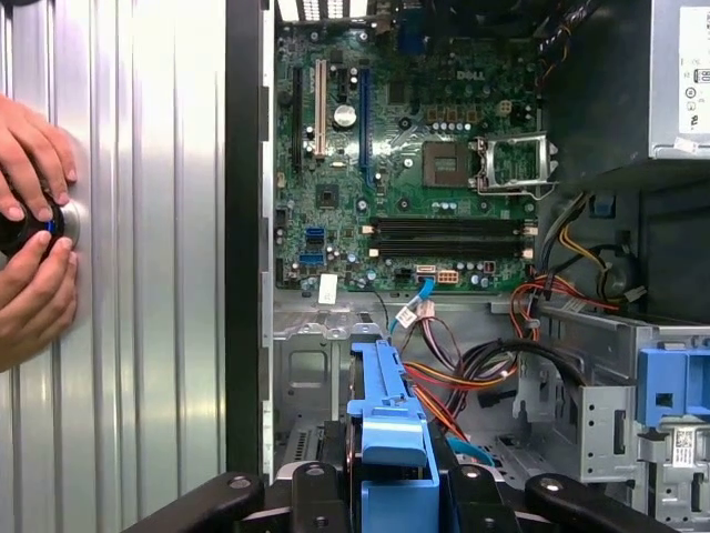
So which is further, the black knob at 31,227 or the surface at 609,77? the black knob at 31,227
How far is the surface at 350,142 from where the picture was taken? about 40.6 cm
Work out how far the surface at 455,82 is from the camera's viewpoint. about 40.7 cm
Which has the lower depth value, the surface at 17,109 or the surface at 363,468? the surface at 363,468
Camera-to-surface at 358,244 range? about 40.8 cm
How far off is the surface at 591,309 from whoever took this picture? about 40.1 cm
